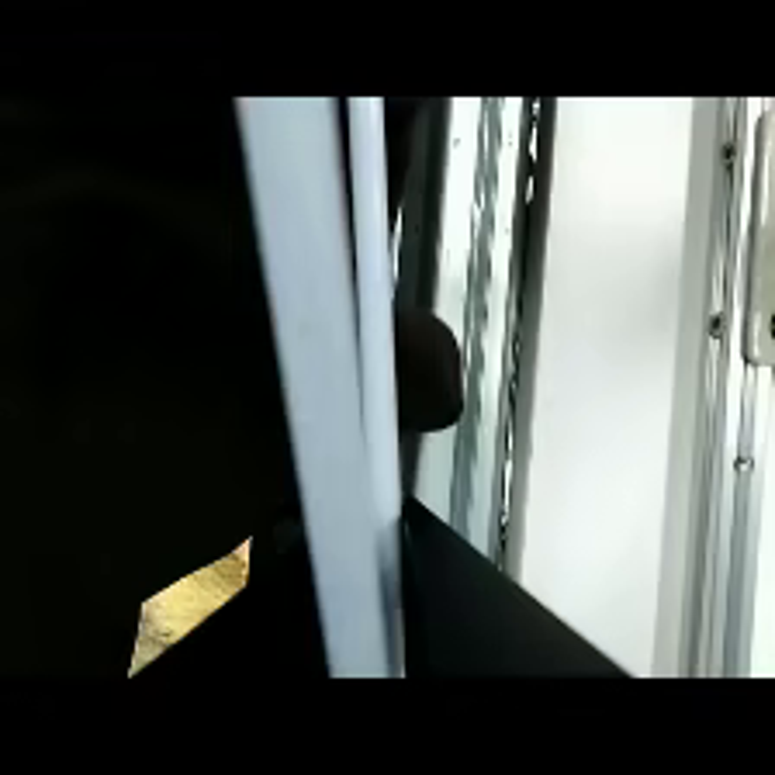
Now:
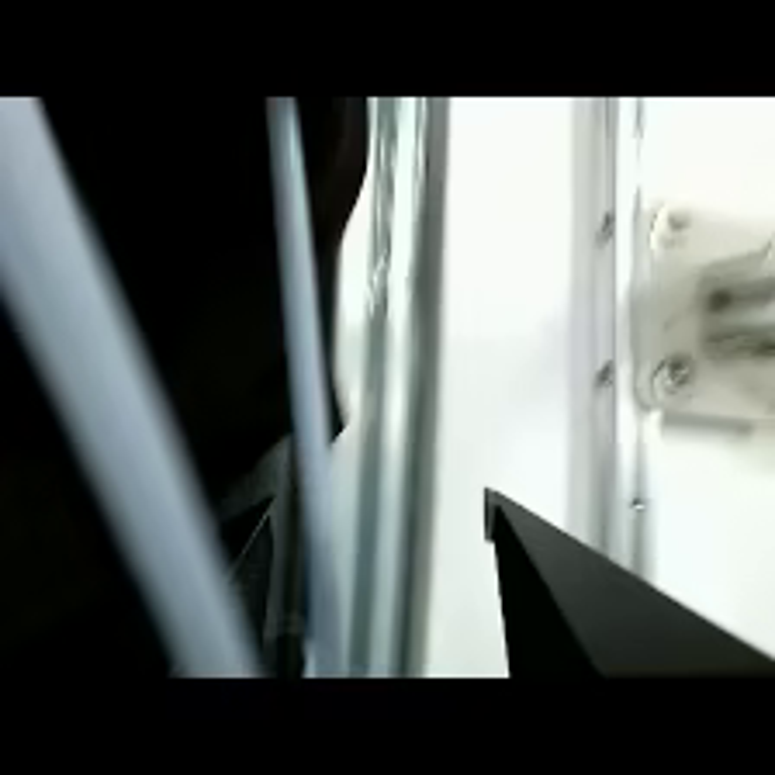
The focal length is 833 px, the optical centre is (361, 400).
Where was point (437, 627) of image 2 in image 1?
[526, 578]
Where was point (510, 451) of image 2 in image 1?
[605, 407]
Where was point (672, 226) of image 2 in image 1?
out of view
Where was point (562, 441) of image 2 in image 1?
[661, 397]
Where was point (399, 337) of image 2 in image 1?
[491, 293]
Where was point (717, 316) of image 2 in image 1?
out of view
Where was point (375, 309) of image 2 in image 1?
[467, 266]
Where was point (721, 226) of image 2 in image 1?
out of view
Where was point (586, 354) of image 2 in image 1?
[690, 308]
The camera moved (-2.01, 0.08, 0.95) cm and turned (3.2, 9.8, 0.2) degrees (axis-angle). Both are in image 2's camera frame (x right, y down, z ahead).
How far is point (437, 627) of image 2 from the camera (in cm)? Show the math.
Match in image 1: (526, 578)
Lens distortion: small
Without the rotation = (526, 578) rotated by (-3.2, -9.8, -0.2) degrees = (383, 623)
Shift in x = 383 - 437 = -54 px
Pixels from centre = 383 - 361 = 22 px
Depth = (focal length * move right - pixels from centre * move ahead) / shift = (833 * (-2.01) - 22 * 0.95) / (-54) = (-1674.33 - 20.9) / (-54) = -1695.23 / (-54) = 31.4 cm
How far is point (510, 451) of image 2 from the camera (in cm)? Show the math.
Match in image 1: (605, 407)
Lens distortion: small
Without the rotation = (605, 407) rotated by (-3.2, -9.8, -0.2) degrees = (457, 452)
Shift in x = 457 - 510 = -53 px
Pixels from centre = 457 - 361 = 96 px
Depth = (focal length * move right - pixels from centre * move ahead) / shift = (833 * (-2.01) - 96 * 0.95) / (-53) = (-1674.33 - 91.2) / (-53) = -1765.53 / (-53) = 33.3 cm
